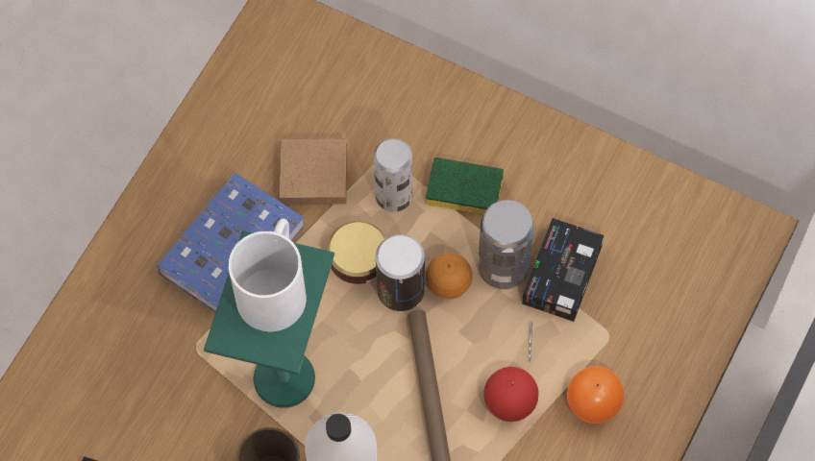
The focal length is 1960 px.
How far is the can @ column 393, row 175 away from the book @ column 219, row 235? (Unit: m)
0.27 m
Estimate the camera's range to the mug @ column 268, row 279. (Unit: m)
2.43 m
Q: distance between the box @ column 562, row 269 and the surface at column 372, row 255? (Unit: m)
0.26 m
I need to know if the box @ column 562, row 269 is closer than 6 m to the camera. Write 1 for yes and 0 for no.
1
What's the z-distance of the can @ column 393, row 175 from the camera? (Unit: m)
2.67 m
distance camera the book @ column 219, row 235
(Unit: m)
2.74 m
